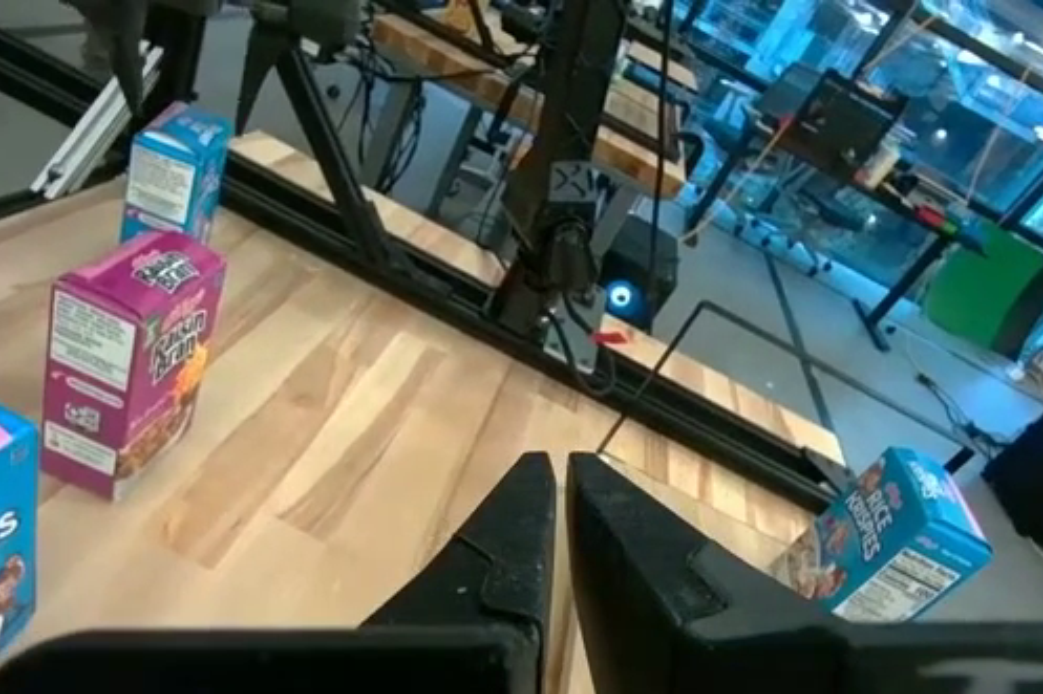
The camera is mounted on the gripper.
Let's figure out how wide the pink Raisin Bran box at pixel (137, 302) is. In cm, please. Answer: 8.0 cm
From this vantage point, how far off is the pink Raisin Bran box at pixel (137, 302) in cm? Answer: 29.6 cm
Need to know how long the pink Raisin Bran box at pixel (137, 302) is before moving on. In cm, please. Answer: 13.6 cm
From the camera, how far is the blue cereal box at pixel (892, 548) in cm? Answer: 37.5 cm
